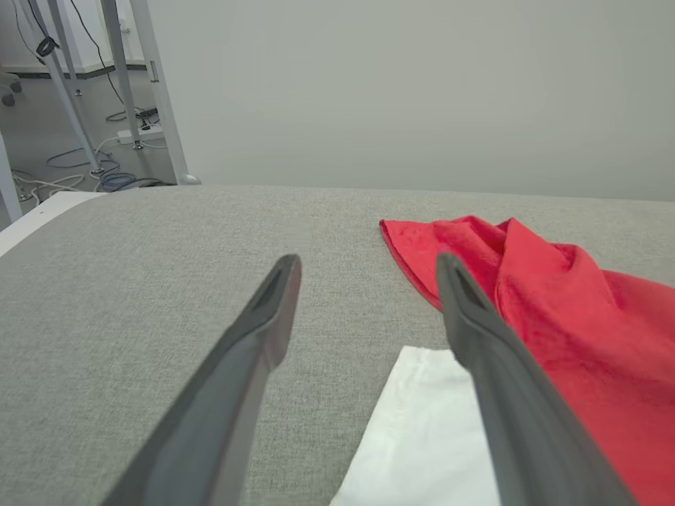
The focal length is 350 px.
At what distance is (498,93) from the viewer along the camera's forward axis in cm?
54.3

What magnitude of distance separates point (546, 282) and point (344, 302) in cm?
14.8

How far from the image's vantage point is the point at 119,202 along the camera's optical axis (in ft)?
1.33

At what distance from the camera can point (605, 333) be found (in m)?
0.21

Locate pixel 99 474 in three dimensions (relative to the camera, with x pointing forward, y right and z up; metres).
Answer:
(0.172, -0.118, -0.109)

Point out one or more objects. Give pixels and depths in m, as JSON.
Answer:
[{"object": "garment", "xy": [644, 365], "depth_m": 0.190}, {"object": "grey desk", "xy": [115, 301], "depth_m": 0.262}]

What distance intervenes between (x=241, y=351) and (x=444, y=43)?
1.919 ft

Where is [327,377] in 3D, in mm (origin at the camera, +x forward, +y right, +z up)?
(212, -6, -76)

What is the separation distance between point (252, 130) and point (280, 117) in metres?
0.06

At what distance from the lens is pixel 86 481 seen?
0.556 ft

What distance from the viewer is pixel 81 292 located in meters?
0.27

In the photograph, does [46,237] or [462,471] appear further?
[46,237]

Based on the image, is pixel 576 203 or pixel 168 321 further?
pixel 576 203

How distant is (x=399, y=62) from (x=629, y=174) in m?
0.48

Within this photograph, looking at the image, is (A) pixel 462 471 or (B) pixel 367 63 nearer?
(A) pixel 462 471

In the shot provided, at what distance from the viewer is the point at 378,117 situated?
59.1cm

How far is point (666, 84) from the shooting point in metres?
0.50

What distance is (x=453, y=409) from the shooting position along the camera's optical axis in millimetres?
194
